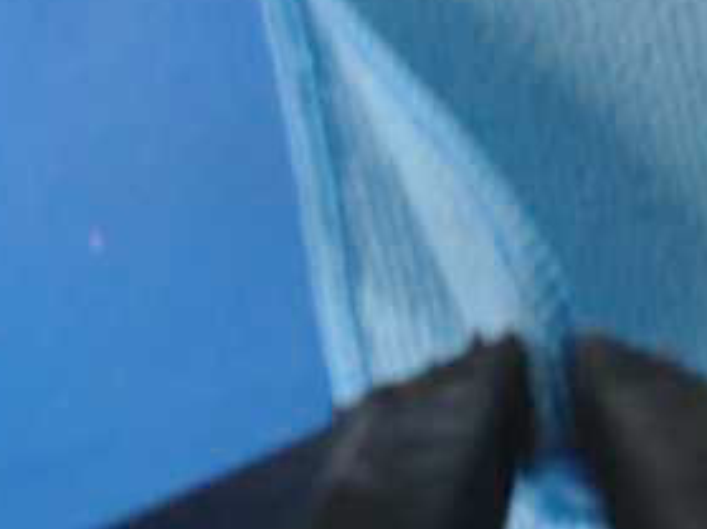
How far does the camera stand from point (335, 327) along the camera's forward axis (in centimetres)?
20.5

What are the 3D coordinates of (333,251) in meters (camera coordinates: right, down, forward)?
(-0.002, -0.002, 0.204)

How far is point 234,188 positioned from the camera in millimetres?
212

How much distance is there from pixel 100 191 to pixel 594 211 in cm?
6.6

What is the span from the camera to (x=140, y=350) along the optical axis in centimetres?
21.8

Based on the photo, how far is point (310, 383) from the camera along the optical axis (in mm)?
209

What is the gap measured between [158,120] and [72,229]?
19mm

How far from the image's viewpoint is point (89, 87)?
0.721 ft

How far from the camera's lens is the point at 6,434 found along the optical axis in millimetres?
227

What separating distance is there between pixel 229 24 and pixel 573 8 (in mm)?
45

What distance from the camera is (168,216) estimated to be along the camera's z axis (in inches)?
8.52

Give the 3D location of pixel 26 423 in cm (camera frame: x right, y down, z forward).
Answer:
(-4.3, 2.1, 22.5)

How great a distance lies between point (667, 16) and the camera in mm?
190

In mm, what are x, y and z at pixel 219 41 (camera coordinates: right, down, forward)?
(-17, -28, 213)

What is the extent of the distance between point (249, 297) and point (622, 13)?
0.059 metres

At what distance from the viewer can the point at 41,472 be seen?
0.738 feet
